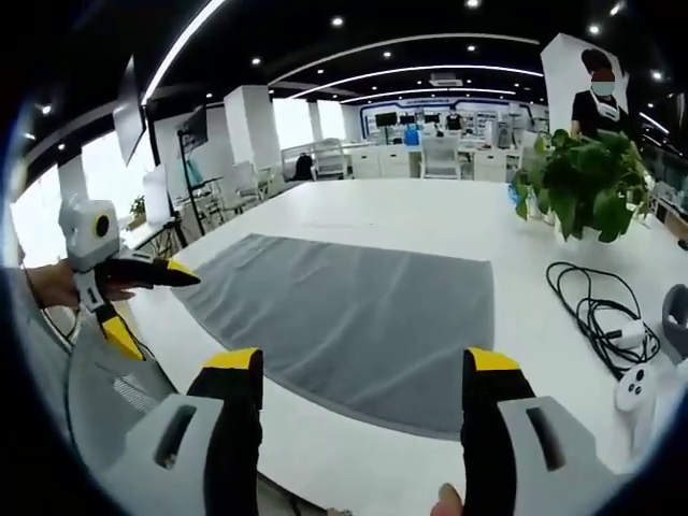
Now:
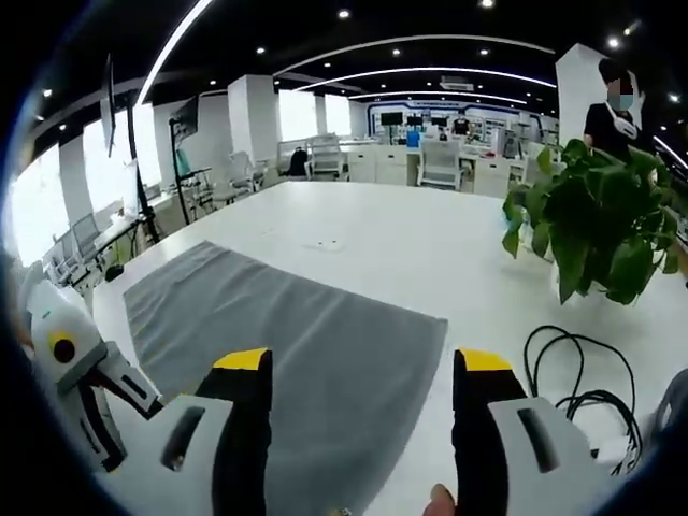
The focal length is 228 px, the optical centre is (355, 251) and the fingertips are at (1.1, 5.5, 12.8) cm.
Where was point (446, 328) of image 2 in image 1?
[491, 267]
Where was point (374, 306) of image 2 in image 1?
[434, 259]
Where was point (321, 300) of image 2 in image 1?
[394, 259]
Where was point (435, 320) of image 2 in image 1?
[482, 263]
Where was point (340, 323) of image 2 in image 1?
[415, 271]
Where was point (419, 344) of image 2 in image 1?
[476, 278]
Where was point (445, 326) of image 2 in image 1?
[490, 265]
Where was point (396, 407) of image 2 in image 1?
[472, 322]
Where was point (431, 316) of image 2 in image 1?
[477, 261]
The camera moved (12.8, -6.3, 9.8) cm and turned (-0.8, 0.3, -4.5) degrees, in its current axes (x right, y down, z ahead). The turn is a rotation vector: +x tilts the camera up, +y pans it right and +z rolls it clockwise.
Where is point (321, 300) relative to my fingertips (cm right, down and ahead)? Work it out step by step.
Match in image 1: (394, 259)
Lens distortion: small
With the camera's turn undone = (394, 259) rotated by (0.8, -0.3, 4.5) degrees = (392, 259)
Shift in x = 392 - 321 = 71 px
Pixels from centre = 392 - 355 = 37 px
Depth = (focal length × move right - pixels from centre × move ahead) / shift = (228 × 12.8 - 37 × 9.8) / 71 = (2918.4 - 362.6) / 71 = 2555.8 / 71 = 36.0 cm
Right of the camera ≈ -5.5 cm
Down from the camera ≈ 8.0 cm
Offset = (right, down, depth) - fingertips = (-5.5, 8.0, 36.0) - (1.1, 5.5, 12.8) = (-6.6, 2.5, 23.2) cm
If I closed now, would that point be between the fingertips? no
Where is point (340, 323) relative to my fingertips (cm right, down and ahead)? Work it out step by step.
Match in image 1: (415, 271)
Lens distortion: small
With the camera's turn undone = (415, 271) rotated by (0.8, -0.3, 4.5) degrees = (412, 272)
Shift in x = 412 - 340 = 72 px
Pixels from centre = 412 - 355 = 57 px
Depth = (focal length × move right - pixels from centre × move ahead) / shift = (228 × 12.8 - 57 × 9.8) / 72 = (2918.4 - 558.6) / 72 = 2359.8 / 72 = 32.8 cm
Right of the camera ≈ -2.3 cm
Down from the camera ≈ 10.7 cm
Offset = (right, down, depth) - fingertips = (-2.3, 10.7, 32.8) - (1.1, 5.5, 12.8) = (-3.4, 5.2, 20.0) cm
If I closed now, would that point be between the fingertips? no
